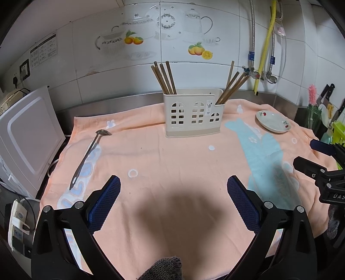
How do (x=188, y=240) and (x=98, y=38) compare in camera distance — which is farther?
(x=98, y=38)

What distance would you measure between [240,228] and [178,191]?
156 mm

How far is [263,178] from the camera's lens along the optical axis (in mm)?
281

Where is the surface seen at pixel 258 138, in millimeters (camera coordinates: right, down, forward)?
(321, -5, 428)

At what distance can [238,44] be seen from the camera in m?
0.408

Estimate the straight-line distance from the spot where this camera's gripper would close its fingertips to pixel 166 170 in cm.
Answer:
19.7

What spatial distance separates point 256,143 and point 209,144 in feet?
0.590

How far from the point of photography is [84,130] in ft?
1.470

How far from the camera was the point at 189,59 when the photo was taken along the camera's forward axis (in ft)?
1.414

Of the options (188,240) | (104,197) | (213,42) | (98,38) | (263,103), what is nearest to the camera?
(104,197)

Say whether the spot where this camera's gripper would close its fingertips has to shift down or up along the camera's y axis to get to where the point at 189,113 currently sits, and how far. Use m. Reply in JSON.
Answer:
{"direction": "up", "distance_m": 0.112}

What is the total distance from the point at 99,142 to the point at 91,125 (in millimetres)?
118

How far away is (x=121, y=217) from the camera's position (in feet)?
0.705

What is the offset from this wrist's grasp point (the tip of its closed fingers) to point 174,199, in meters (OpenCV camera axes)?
(0.001, 0.091, 0.126)

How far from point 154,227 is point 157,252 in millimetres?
51

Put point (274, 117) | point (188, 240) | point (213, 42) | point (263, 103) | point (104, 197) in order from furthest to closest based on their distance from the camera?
point (263, 103)
point (274, 117)
point (213, 42)
point (188, 240)
point (104, 197)

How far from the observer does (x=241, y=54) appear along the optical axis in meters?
0.435

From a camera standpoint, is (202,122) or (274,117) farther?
(274,117)

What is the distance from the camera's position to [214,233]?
0.627 feet

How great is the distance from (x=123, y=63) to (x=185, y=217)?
493mm

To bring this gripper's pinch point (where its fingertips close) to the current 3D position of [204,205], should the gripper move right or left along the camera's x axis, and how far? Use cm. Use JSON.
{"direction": "right", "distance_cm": 6.3}

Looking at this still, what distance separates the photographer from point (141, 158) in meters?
0.353

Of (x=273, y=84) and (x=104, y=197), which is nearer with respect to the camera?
(x=104, y=197)

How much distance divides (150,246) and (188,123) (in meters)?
0.345

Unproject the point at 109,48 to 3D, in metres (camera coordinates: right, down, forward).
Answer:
(-0.224, -0.314, 0.344)

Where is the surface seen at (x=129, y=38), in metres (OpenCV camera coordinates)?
(-0.153, -0.346, 0.339)

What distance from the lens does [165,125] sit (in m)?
0.492
